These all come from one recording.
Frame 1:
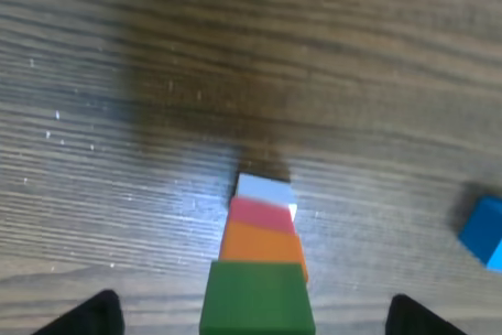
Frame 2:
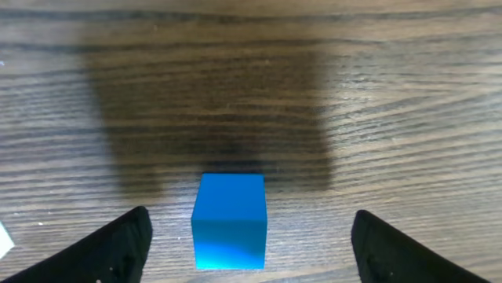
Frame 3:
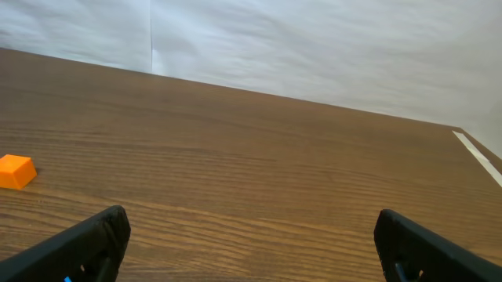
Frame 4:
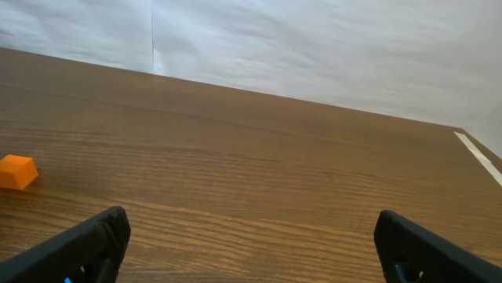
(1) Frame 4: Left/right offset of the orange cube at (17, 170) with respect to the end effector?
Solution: 261 millimetres left.
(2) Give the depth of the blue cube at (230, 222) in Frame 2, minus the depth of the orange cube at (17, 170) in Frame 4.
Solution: -188 millimetres.
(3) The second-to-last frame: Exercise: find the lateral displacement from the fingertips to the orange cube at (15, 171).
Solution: 262 millimetres left.
